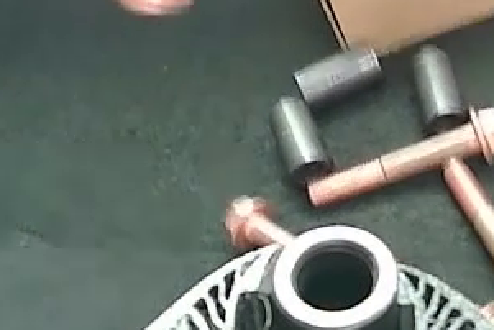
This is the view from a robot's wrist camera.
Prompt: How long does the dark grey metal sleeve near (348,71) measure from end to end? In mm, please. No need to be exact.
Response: 36

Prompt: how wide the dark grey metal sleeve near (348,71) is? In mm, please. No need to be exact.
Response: 18

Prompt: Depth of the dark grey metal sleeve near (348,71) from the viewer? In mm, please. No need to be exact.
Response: 311

